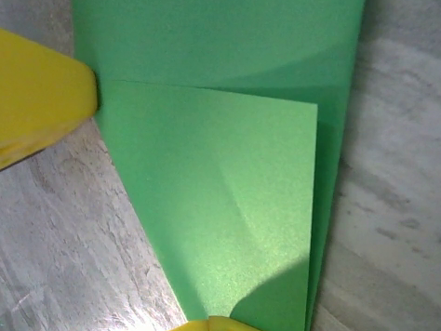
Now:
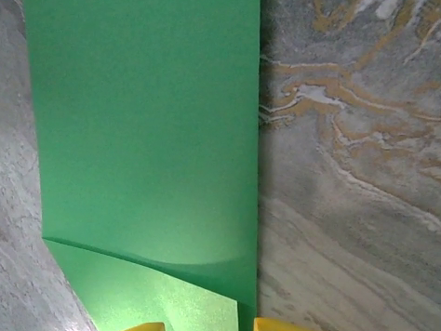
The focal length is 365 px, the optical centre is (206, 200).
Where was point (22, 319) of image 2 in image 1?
[73, 279]
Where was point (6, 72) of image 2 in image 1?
out of view
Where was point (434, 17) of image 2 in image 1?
out of view
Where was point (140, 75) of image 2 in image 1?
out of view
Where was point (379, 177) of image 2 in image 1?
out of view
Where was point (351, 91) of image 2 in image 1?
out of view
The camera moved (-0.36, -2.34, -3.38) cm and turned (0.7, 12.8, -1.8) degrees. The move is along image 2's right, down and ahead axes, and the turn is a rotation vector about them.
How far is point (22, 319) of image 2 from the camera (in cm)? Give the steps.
Match in image 1: (73, 279)
Lens distortion: small
Without the rotation = (73, 279) rotated by (-0.7, -12.8, 1.8) degrees = (-33, 287)
Shift in x = -33 - 22 = -55 px
Pixels from centre = -33 - 206 = -239 px
Depth = (focal length * move right - pixels from centre * move ahead) / shift = (365 * (-0.36) - (-239) * (-3.38)) / (-55) = (-131.4 - 807.82) / (-55) = -939.22 / (-55) = 17.1 cm
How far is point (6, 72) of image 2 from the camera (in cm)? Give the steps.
Match in image 1: out of view, so can't triangulate
Depth ≈ 15.0 cm
